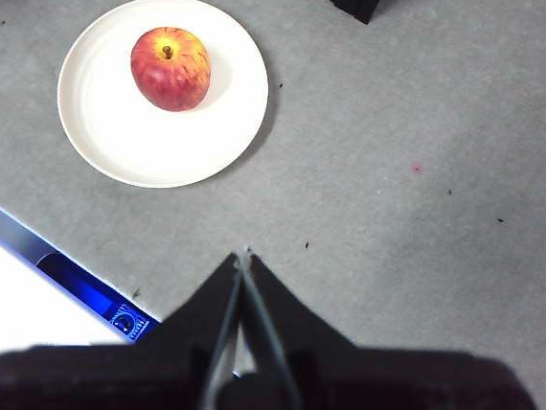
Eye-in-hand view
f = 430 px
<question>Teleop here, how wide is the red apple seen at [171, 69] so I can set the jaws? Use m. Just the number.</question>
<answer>0.069</answer>
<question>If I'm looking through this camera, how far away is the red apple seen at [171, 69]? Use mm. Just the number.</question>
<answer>369</answer>
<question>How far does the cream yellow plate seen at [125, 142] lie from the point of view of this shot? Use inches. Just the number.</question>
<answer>16.6</answer>
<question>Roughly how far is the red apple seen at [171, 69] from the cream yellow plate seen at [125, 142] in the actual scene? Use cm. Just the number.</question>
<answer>9.5</answer>
